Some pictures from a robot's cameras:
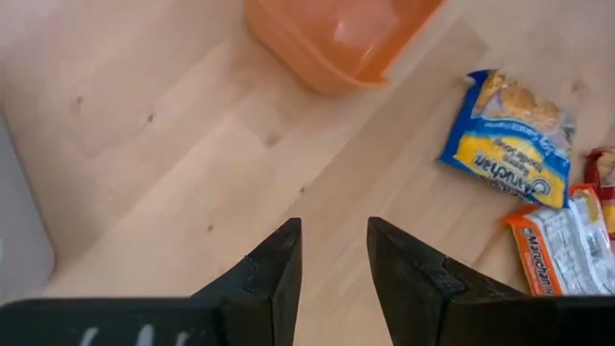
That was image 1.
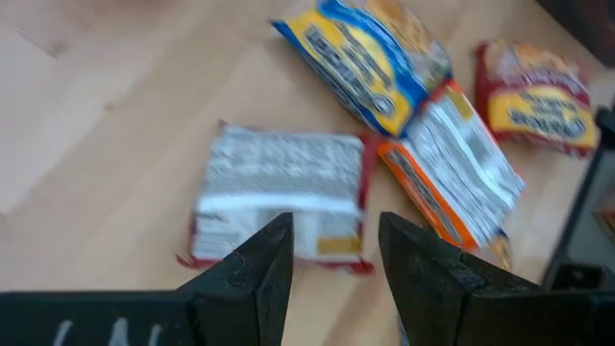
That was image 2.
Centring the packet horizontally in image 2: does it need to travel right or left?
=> Left.
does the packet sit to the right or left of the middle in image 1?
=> Right.
